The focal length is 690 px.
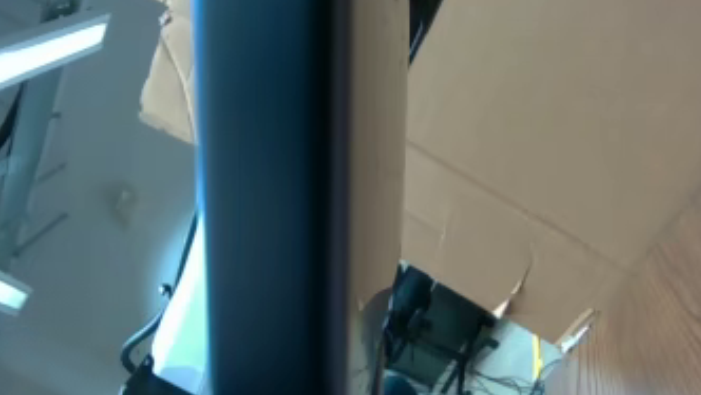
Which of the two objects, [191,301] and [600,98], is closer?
[191,301]

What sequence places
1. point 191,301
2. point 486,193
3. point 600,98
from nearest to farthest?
point 191,301
point 600,98
point 486,193

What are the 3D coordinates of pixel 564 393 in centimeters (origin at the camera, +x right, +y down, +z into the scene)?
(27.5, 25.2, 85.5)

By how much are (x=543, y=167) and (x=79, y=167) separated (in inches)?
173.50

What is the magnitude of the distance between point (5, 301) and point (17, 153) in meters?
1.01

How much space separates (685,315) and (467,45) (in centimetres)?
39.5

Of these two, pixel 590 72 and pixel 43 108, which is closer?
pixel 590 72

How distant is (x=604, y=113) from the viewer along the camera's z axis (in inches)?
32.51

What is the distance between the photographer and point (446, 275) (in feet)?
3.22

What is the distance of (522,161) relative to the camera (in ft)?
2.88

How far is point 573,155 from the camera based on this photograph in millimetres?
857

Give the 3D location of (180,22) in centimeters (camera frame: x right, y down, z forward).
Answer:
(-21.6, -22.2, 89.9)

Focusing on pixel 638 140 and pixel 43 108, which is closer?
pixel 638 140

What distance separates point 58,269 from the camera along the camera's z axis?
5.08 meters

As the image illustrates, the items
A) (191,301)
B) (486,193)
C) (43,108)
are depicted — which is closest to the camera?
(191,301)

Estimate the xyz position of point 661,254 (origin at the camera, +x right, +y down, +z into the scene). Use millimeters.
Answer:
(375, 69, 810)

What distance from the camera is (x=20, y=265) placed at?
16.795ft

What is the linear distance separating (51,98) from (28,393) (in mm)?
2463

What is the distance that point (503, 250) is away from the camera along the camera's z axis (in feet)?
3.08

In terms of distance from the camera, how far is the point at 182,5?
89.1 cm

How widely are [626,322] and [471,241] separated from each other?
234mm

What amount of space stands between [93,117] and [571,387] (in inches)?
169.38

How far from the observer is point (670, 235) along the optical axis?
81.9cm
